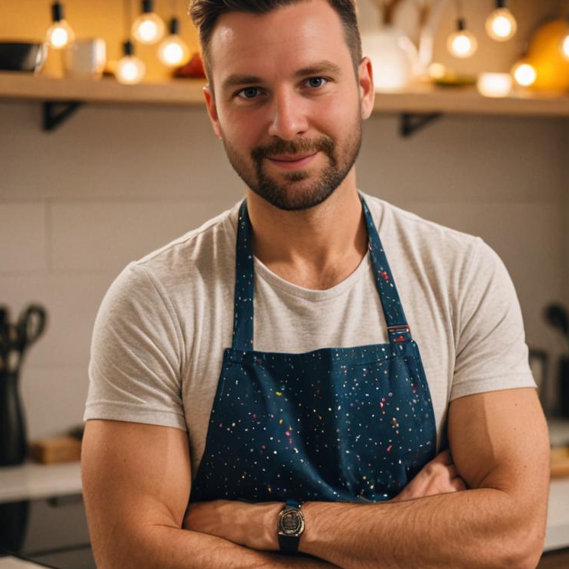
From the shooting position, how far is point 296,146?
1523mm

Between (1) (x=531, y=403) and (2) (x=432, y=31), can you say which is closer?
(1) (x=531, y=403)

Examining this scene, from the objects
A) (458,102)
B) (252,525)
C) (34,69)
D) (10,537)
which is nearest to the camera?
(252,525)

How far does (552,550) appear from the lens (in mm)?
2205

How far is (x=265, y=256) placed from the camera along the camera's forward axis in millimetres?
1656

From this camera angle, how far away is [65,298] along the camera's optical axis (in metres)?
2.84

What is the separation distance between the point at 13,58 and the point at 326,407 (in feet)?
4.23

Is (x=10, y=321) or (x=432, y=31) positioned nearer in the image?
(x=10, y=321)

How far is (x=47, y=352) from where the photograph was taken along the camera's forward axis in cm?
282

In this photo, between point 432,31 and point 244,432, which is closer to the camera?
point 244,432

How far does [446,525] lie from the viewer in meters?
1.49

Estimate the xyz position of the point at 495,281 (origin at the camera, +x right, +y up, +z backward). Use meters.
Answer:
(0.30, 0.00, -1.65)

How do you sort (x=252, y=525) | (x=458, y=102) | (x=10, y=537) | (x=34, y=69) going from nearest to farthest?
(x=252, y=525), (x=10, y=537), (x=34, y=69), (x=458, y=102)

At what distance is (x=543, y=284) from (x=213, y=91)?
7.19 feet

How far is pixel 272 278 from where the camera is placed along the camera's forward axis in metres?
1.62

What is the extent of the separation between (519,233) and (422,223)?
74.4 inches

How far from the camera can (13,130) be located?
2739 mm

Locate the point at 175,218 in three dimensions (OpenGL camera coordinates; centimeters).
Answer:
(-28, 17, -298)

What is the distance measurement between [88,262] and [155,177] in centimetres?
28

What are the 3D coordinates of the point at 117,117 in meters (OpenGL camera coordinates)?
(-0.41, 0.41, -2.89)

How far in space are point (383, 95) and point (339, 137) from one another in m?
1.39

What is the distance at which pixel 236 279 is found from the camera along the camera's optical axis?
1608mm

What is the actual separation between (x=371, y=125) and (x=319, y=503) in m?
1.90
